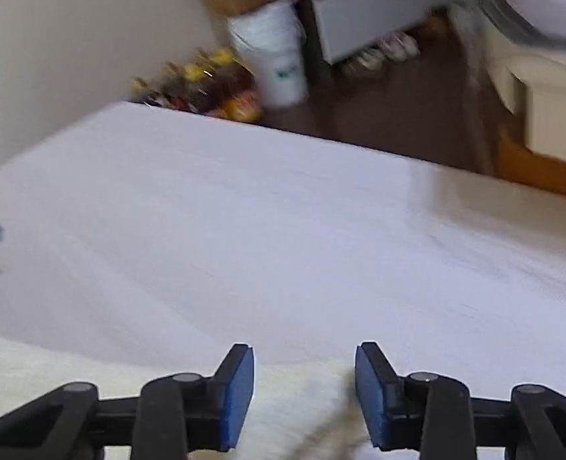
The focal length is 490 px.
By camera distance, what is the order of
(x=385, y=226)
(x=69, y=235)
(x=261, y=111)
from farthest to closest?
(x=261, y=111) > (x=69, y=235) > (x=385, y=226)

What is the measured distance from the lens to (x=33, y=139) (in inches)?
67.96

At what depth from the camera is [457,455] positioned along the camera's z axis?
6.4cm

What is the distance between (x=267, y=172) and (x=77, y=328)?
16.5cm

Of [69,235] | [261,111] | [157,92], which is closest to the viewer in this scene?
[69,235]

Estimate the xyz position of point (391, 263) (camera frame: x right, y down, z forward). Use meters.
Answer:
(0.053, 0.016, 0.236)

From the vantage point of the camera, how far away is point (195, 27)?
203.9 centimetres

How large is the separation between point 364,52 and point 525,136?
222.7 cm

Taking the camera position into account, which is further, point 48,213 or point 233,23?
point 233,23

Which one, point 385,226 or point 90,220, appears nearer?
point 385,226

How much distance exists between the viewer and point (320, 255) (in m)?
0.254

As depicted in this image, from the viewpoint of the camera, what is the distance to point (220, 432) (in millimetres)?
96

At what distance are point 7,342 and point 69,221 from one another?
0.433ft

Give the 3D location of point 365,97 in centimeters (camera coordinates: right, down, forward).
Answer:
(35.4, -57.0, 206.4)

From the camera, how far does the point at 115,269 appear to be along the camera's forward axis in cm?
28.5

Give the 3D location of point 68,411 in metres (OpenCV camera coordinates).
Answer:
(-0.041, 0.034, 0.082)

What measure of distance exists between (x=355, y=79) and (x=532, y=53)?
2.146 meters

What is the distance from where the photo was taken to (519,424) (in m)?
0.075

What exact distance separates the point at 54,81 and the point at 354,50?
1386 millimetres

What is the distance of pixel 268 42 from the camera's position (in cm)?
197.3

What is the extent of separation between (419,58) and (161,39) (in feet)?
4.151

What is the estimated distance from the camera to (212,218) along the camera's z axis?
309 mm

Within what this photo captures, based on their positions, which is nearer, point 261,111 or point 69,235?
point 69,235
